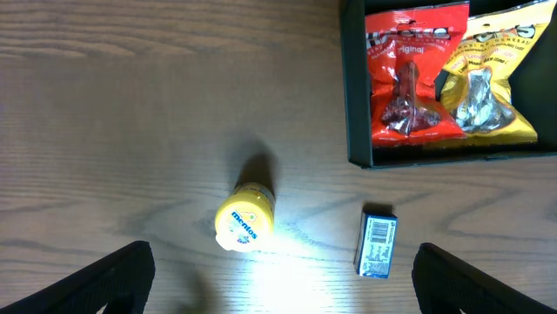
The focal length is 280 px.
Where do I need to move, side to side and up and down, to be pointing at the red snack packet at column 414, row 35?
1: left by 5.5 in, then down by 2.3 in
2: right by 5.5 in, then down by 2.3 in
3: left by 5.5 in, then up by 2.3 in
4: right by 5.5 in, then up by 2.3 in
4
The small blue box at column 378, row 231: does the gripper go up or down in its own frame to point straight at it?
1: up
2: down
2
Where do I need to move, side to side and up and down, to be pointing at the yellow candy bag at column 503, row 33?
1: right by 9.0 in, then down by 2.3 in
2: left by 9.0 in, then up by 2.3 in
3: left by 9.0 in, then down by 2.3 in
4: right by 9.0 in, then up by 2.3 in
4
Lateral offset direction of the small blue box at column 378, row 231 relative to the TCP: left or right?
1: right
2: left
1
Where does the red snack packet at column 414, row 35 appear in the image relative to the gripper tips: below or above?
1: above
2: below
1
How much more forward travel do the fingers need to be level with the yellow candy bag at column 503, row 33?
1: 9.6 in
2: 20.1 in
1
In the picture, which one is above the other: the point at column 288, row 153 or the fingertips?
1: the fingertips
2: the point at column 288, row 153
2
